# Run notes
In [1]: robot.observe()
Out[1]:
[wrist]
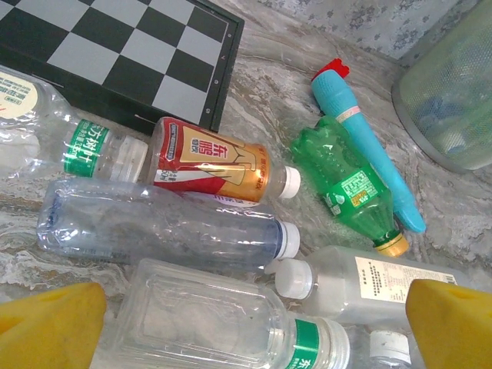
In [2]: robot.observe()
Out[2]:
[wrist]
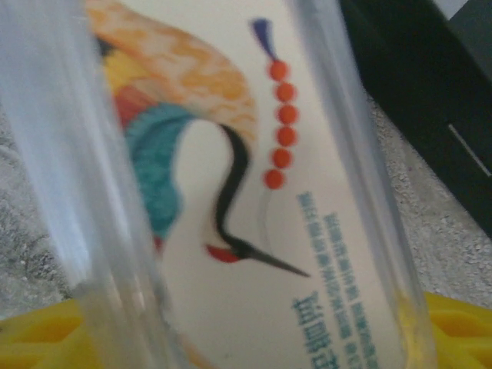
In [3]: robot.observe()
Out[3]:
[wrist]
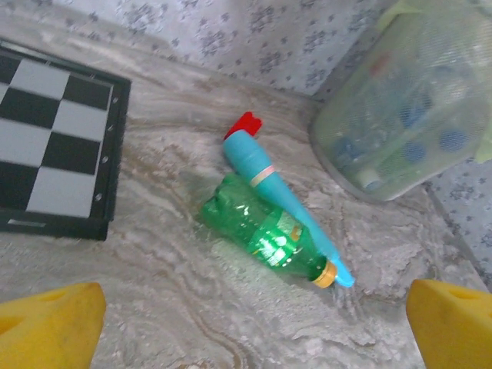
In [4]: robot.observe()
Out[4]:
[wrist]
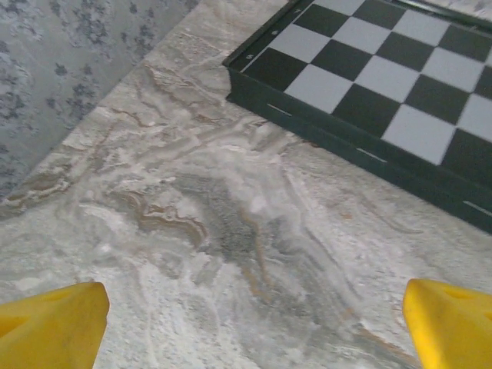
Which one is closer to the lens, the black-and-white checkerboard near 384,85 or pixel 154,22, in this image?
Between the black-and-white checkerboard near 384,85 and pixel 154,22, the one closer to the camera is the black-and-white checkerboard near 384,85.

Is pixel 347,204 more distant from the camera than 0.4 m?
No

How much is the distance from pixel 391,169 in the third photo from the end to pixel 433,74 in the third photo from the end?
The distance of pixel 391,169 in the third photo from the end from pixel 433,74 in the third photo from the end is about 0.040 m.

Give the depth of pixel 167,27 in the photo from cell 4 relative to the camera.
The camera is separated from pixel 167,27 in the photo from cell 4 by 0.400 m.

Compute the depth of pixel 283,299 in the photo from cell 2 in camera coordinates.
In camera coordinates, pixel 283,299 in the photo from cell 2 has a depth of 0.049 m.

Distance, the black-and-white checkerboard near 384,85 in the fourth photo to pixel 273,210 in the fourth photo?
The distance separating the black-and-white checkerboard near 384,85 in the fourth photo and pixel 273,210 in the fourth photo is roughly 0.129 m.

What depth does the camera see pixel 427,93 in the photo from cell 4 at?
Pixel 427,93 in the photo from cell 4 has a depth from the camera of 0.227 m.

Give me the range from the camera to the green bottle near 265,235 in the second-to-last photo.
The camera sees the green bottle near 265,235 in the second-to-last photo at a depth of 0.299 m.

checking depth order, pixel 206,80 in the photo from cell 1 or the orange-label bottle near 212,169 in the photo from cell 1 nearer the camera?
Of the two, pixel 206,80 in the photo from cell 1 and the orange-label bottle near 212,169 in the photo from cell 1, the one nearest the camera is the orange-label bottle near 212,169 in the photo from cell 1.

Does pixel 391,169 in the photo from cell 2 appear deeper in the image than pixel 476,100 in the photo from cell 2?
Yes

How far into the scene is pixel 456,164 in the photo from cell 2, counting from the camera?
The range from the camera to pixel 456,164 in the photo from cell 2 is 0.105 m.

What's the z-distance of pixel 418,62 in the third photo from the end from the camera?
From the lens, pixel 418,62 in the third photo from the end is about 0.086 m away.

